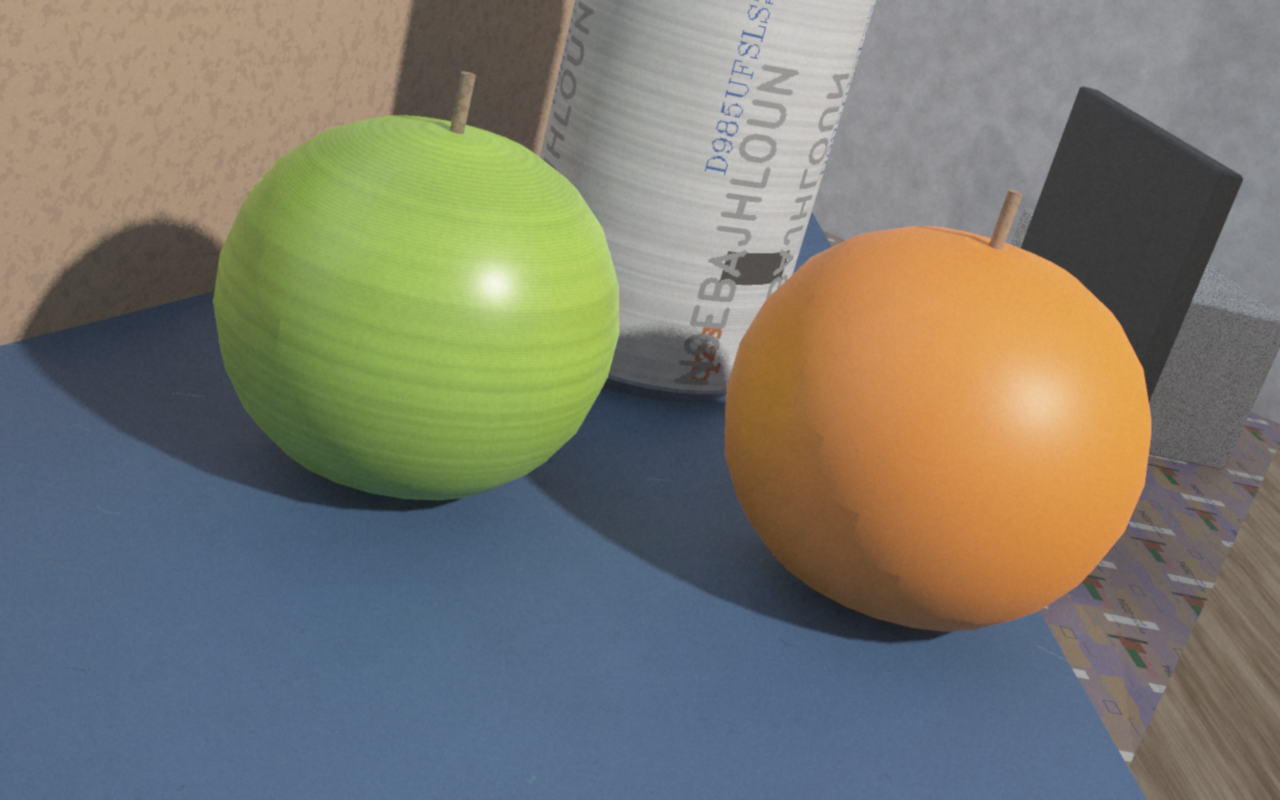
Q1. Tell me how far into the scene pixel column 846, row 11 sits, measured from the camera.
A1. 30.5 centimeters.

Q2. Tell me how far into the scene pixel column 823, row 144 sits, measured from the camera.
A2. 32.3 centimeters.

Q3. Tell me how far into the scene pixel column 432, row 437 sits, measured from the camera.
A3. 23.1 centimeters.

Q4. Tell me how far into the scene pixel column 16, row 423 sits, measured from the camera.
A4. 25.2 centimeters.

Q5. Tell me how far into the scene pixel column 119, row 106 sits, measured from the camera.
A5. 28.0 centimeters.

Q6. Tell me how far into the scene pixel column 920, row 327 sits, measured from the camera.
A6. 23.0 centimeters.

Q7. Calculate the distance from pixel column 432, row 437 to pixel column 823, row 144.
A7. 13.4 centimeters.

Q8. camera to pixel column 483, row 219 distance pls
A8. 22.9 centimeters.

